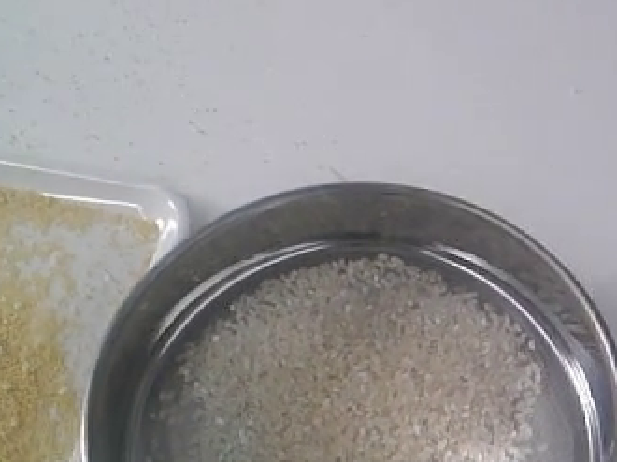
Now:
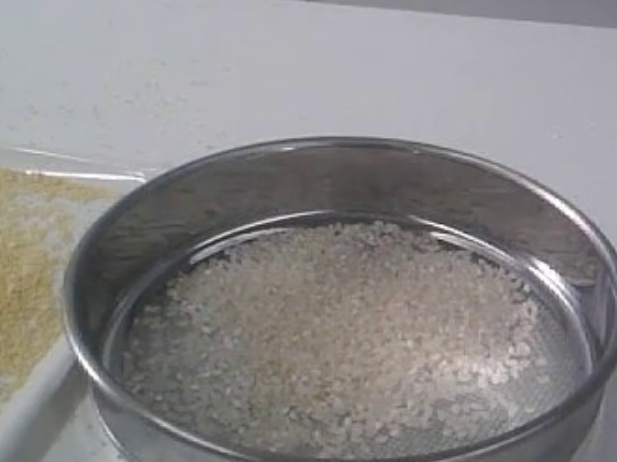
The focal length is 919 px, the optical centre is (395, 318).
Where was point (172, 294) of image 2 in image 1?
[184, 374]
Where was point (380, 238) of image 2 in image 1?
[385, 277]
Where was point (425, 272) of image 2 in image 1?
[431, 325]
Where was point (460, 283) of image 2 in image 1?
[466, 339]
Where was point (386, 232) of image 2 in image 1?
[390, 269]
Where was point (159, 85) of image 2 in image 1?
[139, 27]
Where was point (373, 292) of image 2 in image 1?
[379, 359]
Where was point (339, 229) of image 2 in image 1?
[343, 266]
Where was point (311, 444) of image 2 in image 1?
out of view
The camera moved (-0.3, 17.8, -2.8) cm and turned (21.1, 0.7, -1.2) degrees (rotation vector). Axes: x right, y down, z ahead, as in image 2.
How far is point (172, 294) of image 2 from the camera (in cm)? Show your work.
Same point in image 1: (184, 374)
Lens distortion: small
Without the rotation = (184, 374) rotated by (-21.1, -0.7, 1.2) degrees = (146, 734)
Parallax in y = 734 - 294 = 440 px
Pixels from centre = 734 - 318 = 416 px
Depth = (focal length × move down - pixels from centre × move ahead) / parallax = (919 × 17.8 - 416 × (-2.8)) / 440 = (16358.2 - (-1164.8)) / 440 = 17523 / 440 = 39.8 cm
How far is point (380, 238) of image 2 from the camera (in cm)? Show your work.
Same point in image 1: (385, 277)
Lens distortion: small
Without the rotation = (385, 277) rotated by (-21.1, -0.7, 1.2) degrees = (370, 626)
Parallax in y = 626 - 238 = 388 px
Pixels from centre = 626 - 318 = 308 px
Depth = (focal length × move down - pixels from centre × move ahead) / parallax = (919 × 17.8 - 308 × (-2.8)) / 388 = (16358.2 - (-862.4)) / 388 = 17220.6 / 388 = 44.4 cm
